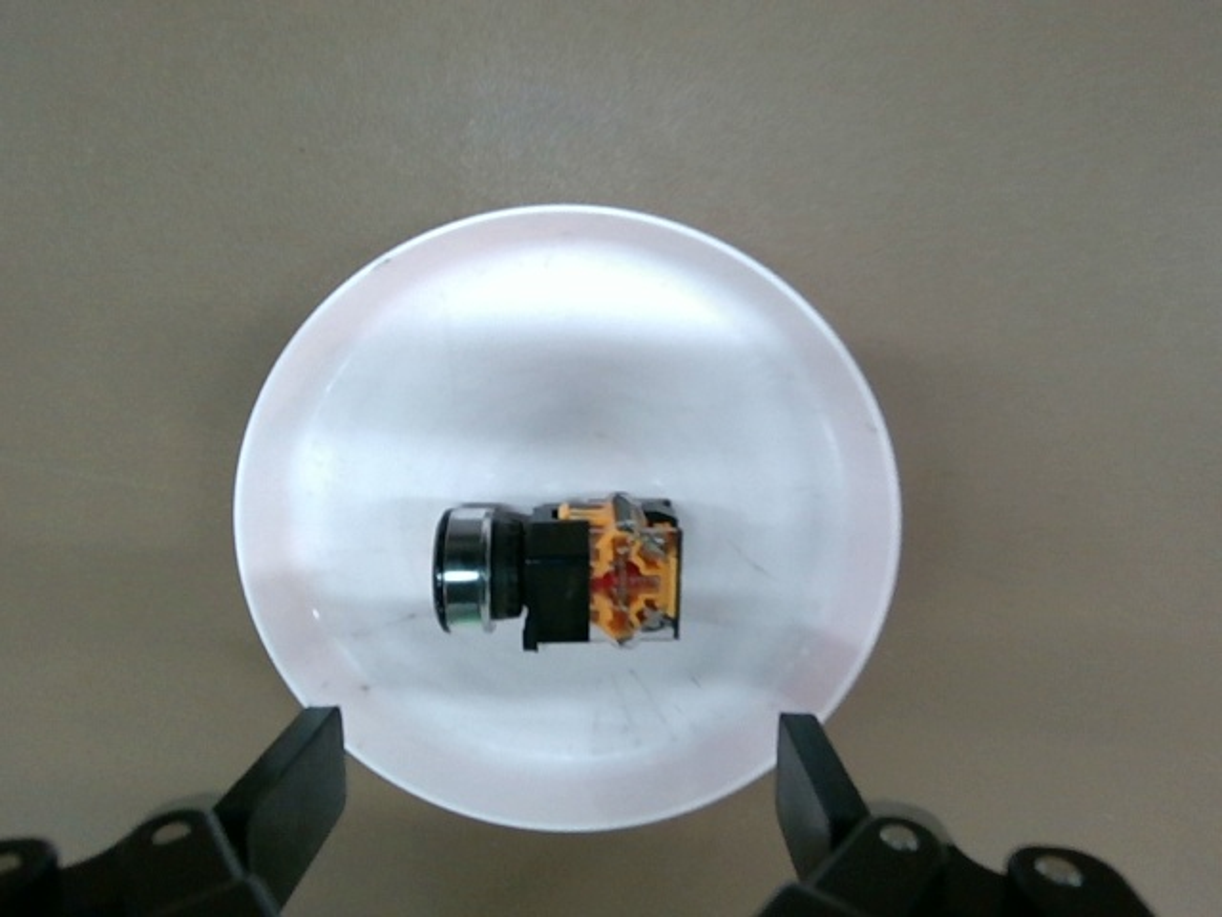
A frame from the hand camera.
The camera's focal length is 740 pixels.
The width of the white plate is 18 centimetres.
